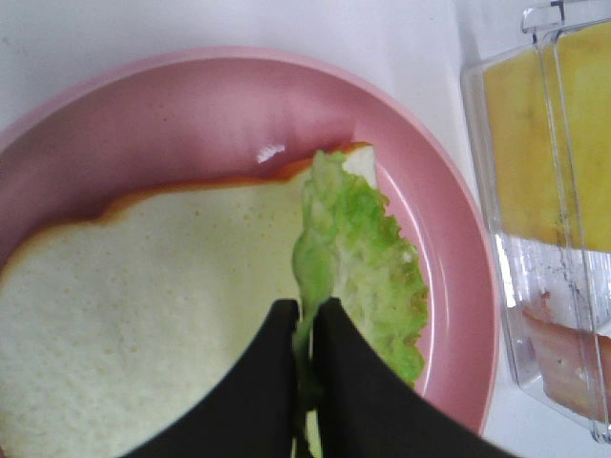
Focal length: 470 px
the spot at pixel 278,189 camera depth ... 15.4 centimeters.
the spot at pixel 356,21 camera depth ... 19.9 centimeters.
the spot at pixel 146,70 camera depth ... 13.0 centimeters.
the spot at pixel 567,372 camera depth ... 22.4 centimeters.
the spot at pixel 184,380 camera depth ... 14.2 centimeters.
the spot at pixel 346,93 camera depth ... 16.4 centimeters.
